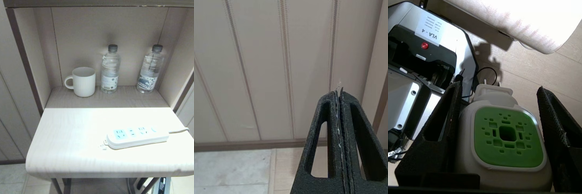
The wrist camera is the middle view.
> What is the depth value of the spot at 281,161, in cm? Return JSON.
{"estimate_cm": 86.7}
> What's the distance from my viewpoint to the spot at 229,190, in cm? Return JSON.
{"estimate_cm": 80.3}
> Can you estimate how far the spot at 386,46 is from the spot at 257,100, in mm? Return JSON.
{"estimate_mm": 402}
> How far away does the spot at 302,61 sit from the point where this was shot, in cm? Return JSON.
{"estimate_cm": 65.5}
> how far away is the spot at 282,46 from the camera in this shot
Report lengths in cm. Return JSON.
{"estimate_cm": 62.5}
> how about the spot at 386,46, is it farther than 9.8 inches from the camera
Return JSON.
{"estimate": true}
